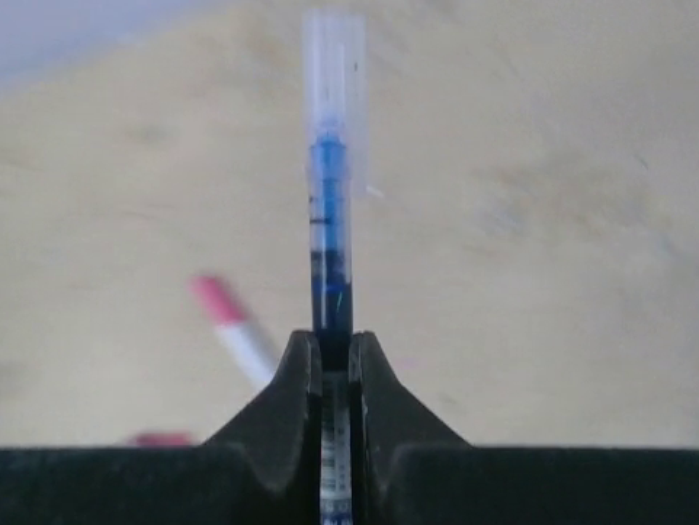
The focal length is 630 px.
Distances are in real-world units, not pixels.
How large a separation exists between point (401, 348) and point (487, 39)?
0.529ft

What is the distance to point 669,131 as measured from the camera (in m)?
0.286

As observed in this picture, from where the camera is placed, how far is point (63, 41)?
14.55 inches

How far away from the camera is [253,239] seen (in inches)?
13.06

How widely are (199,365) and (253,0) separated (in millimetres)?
210

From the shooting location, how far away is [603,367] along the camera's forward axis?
0.273 metres

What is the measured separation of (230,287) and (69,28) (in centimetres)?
18.2

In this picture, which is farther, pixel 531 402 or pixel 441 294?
pixel 441 294

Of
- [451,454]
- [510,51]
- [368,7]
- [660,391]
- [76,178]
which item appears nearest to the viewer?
[451,454]

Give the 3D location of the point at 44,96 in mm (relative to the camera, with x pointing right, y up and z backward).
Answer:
(-192, 105, -393)

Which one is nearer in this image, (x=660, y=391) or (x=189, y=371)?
(x=660, y=391)

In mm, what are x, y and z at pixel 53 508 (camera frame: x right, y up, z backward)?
(-15, -13, -32)

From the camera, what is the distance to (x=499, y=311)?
290mm

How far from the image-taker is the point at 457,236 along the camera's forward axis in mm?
303

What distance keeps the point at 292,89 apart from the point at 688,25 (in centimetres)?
19.8

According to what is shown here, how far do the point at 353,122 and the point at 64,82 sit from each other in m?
0.195

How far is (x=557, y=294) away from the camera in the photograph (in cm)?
28.4

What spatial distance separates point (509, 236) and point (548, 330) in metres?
0.047

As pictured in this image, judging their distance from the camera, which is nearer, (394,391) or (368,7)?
(394,391)

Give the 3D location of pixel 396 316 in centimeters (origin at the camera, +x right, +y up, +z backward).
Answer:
(2.2, -2.6, -30.3)

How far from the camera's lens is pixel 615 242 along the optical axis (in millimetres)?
282

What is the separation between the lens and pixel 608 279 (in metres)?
0.280

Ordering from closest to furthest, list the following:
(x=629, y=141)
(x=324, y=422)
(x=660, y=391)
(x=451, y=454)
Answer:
(x=451, y=454)
(x=324, y=422)
(x=660, y=391)
(x=629, y=141)
